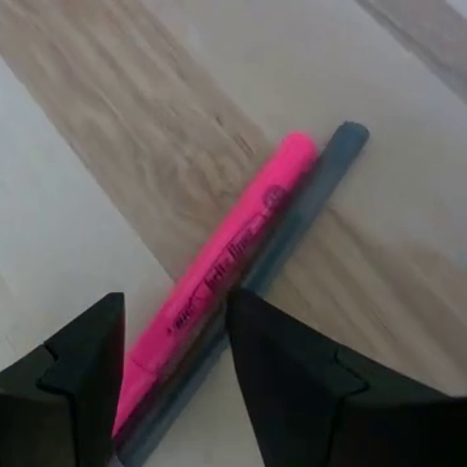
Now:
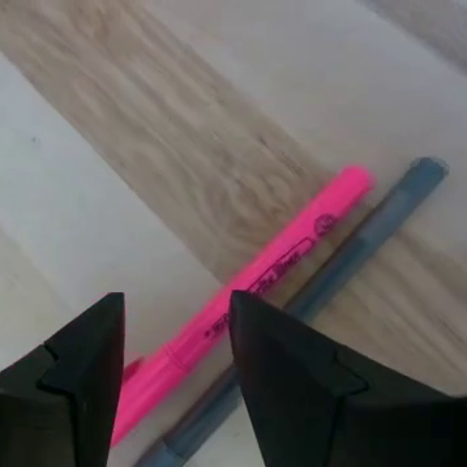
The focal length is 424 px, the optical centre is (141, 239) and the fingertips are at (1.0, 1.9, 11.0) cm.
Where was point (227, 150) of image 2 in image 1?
[182, 127]
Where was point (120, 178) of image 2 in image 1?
[69, 146]
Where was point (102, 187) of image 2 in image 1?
[49, 154]
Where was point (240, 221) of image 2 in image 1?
[186, 198]
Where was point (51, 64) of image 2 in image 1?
[10, 19]
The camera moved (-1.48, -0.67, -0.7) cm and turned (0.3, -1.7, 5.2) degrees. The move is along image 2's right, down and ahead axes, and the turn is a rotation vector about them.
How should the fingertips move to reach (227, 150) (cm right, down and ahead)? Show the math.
Match in image 1: (182, 127)
Lens distortion: small
Corrected for the turn = (182, 127) rotated by (-0.3, 1.7, -5.2) degrees = (184, 125)
Shift in x = 184 − 227 = -43 px
Pixels from centre = 184 − 141 = 43 px
Depth = (focal length × move right − pixels from centre × move ahead) / shift = (424 × (-1.48) − 43 × (-0.7)) / (-43) = (-627.52 − (-30.1)) / (-43) = -597.42 / (-43) = 13.9 cm
Right of the camera = (x − centre x) × depth / focal length = (227 − 141) × 13.9 / 424 = 2.8 cm
Down from the camera = (y − centre y) × depth / focal length = (150 − 239) × 13.9 / 424 = -2.9 cm
Offset = (right, down, depth) − fingertips = (2.8, -2.9, 13.9) − (1.0, 1.9, 11.0) = (1.8, -4.8, 2.9) cm
Between the fingers? no
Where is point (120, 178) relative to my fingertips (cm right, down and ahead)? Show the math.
Match in image 1: (69, 146)
Lens distortion: small
Corrected for the turn = (69, 146) rotated by (-0.3, 1.7, -5.2) degrees = (74, 155)
Shift in x = 74 − 120 = -46 px
Pixels from centre = 74 − 141 = -67 px
Depth = (focal length × move right − pixels from centre × move ahead) / shift = (424 × (-1.48) − (-67) × (-0.7)) / (-46) = (-627.52 − 46.9) / (-46) = -674.42 / (-46) = 14.7 cm
Right of the camera = (x − centre x) × depth / focal length = (120 − 141) × 14.7 / 424 = -0.7 cm
Down from the camera = (y − centre y) × depth / focal length = (178 − 239) × 14.7 / 424 = -2.1 cm
Offset = (right, down, depth) − fingertips = (-0.7, -2.1, 14.7) − (1.0, 1.9, 11.0) = (-1.7, -4.0, 3.7) cm
Between the fingers? no
